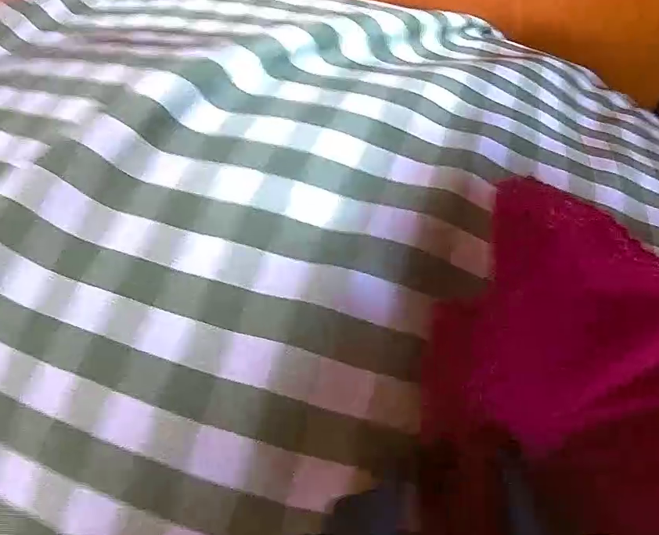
The depth of point x=459, y=138 is 0.19 metres.
The estimated depth of point x=239, y=149 from the camera is 0.18 metres.
From the viewpoint of this photo, point x=454, y=330 is 0.14 metres away.
The camera depth at point x=127, y=102 is 0.17 metres.
